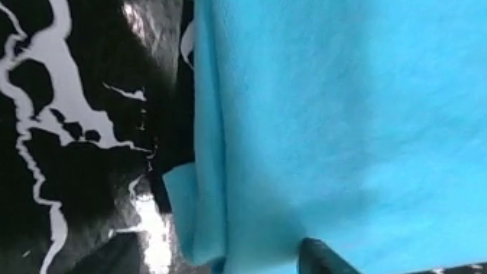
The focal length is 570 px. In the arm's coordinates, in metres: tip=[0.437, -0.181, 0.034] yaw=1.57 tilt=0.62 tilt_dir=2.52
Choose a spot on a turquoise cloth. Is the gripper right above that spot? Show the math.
Turquoise cloth: pixel (441, 10)
Spot straight below the gripper: (218, 251)
Offset right in the image ≈ 0.055 m
Offset up in the image ≈ 0.061 m
Image right, in the arm's axes = (cos(yaw), sin(yaw)) = (cos(1.57), sin(1.57)) = (0.001, 1.000)
Image up, in the arm's axes = (-sin(yaw), cos(yaw)) = (-1.000, 0.001)
Move = offset right * image right + offset up * image up = 0.055 * (0.001, 1.000) + 0.061 * (-1.000, 0.001) = (-0.061, 0.055) m
New position = tip + move = (0.437, -0.181) + (-0.061, 0.055) = (0.376, -0.126) m
Distance to move = sqrt((-0.061)^2 + 0.055^2) = 0.082 m
Lined up (within 0.02 m)? 0.082 >= 0.02, so no
